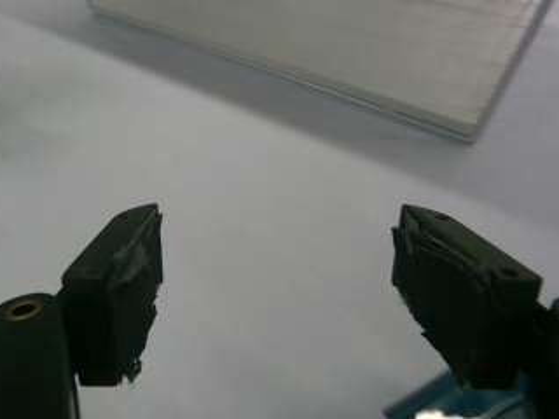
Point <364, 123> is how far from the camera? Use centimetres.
28.5

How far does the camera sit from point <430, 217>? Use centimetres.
9.4

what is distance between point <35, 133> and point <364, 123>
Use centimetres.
26.5

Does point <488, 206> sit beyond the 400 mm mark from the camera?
No.

